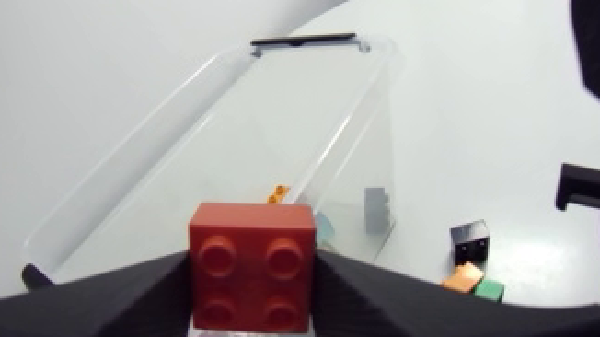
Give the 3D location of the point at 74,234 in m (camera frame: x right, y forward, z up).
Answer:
(-0.168, 0.279, -0.052)

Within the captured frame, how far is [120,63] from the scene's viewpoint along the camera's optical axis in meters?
0.568

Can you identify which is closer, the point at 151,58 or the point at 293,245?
the point at 293,245

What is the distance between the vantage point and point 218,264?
0.093m

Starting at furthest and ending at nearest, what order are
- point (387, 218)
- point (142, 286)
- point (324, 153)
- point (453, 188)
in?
point (453, 188) > point (387, 218) > point (324, 153) > point (142, 286)

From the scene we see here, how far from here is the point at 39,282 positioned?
0.679ft

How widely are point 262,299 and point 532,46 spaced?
0.611 meters

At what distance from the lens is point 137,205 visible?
32.3 centimetres

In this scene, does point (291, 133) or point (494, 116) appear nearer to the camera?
point (291, 133)

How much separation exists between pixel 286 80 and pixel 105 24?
0.337 meters

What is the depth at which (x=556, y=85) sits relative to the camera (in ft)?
1.521

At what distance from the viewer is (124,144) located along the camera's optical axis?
12.38 inches

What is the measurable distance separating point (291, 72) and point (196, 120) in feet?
0.319

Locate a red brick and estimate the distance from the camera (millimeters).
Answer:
(254,267), 93 millimeters

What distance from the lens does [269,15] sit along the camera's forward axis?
839 millimetres

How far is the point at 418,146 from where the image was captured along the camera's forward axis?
18.47 inches

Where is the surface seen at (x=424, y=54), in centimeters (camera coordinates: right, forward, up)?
(19.7, 61.6, 17.5)

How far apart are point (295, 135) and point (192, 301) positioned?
0.335 metres
